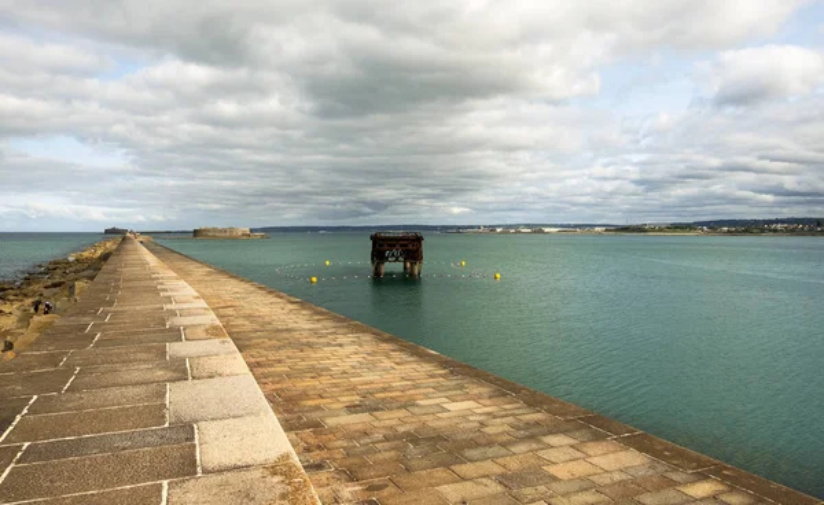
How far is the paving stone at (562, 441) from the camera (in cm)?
512.9
